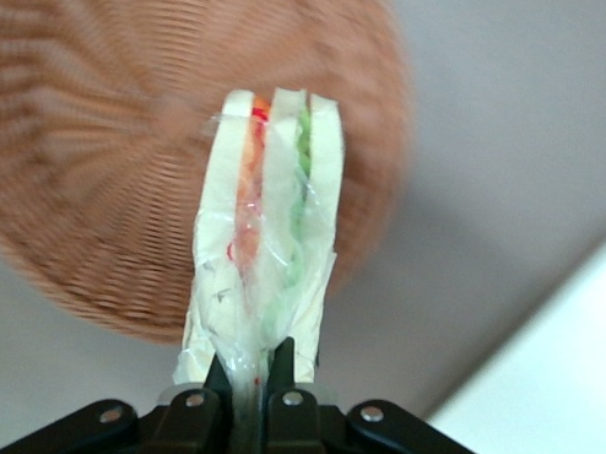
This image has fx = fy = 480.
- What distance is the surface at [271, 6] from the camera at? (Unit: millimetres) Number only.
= 291
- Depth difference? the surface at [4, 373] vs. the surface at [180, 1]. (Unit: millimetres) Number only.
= 122
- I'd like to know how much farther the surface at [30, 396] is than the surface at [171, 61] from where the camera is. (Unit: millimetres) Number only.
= 113
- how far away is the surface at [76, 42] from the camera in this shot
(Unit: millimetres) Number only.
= 316
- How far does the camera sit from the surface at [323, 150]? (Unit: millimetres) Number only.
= 163
